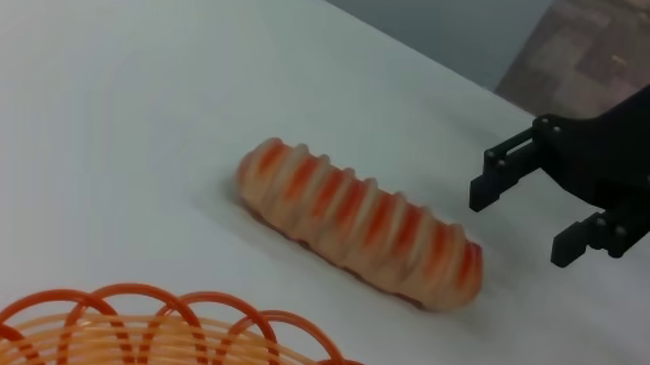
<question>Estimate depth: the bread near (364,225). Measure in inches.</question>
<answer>16.4 in</answer>
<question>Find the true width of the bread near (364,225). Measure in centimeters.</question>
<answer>5.1 cm</answer>
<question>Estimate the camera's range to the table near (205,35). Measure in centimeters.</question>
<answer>64.3 cm</answer>
